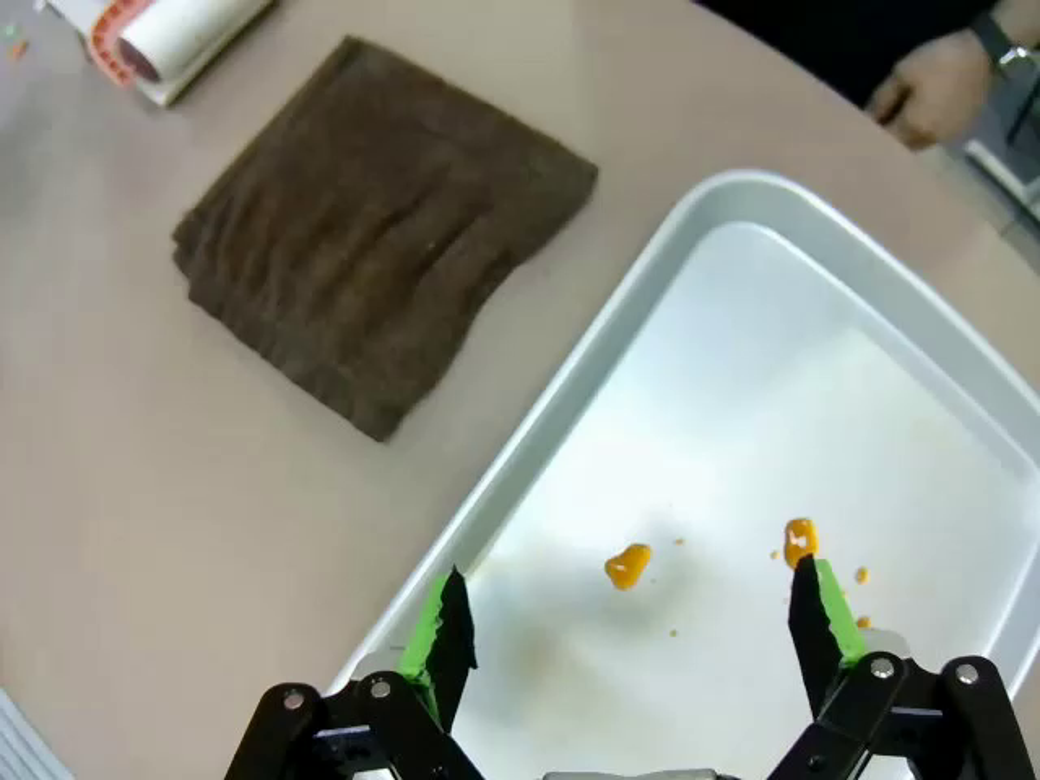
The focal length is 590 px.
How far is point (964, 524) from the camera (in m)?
0.236
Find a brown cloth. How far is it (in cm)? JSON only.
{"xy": [348, 247], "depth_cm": 25.6}
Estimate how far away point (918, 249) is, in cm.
26.1
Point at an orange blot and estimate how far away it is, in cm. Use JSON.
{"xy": [623, 567], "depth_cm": 23.9}
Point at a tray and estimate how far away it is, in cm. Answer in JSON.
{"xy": [771, 374], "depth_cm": 25.1}
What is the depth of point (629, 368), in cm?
25.2
